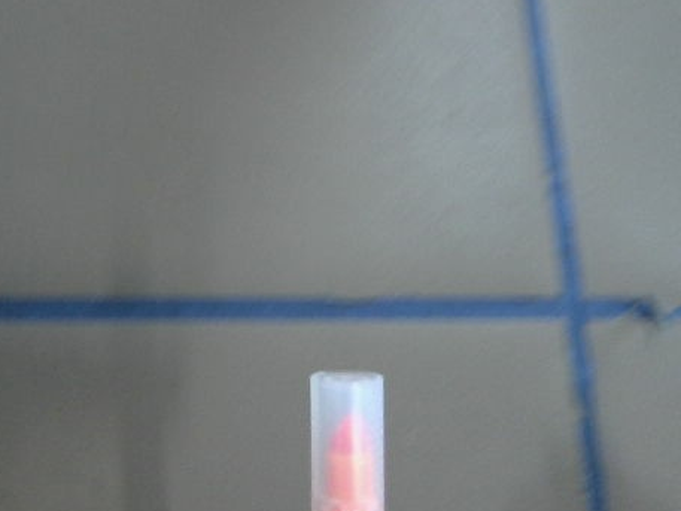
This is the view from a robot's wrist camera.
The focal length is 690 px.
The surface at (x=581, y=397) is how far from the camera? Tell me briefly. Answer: Roughly 11.3 in from the viewpoint.
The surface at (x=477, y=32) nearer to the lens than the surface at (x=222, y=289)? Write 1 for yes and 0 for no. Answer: 0
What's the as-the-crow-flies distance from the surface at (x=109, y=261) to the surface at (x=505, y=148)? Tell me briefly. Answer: Estimated: 7.0 in.
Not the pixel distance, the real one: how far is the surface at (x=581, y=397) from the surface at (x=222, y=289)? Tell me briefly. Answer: approx 5.9 in
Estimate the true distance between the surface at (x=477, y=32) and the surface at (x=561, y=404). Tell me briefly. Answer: roughly 6.7 in
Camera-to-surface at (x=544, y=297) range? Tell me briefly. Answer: Estimated at 11.7 in.
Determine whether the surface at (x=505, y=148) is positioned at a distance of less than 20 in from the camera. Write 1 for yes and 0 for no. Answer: 1
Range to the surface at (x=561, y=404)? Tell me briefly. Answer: Looks like 11.3 in.
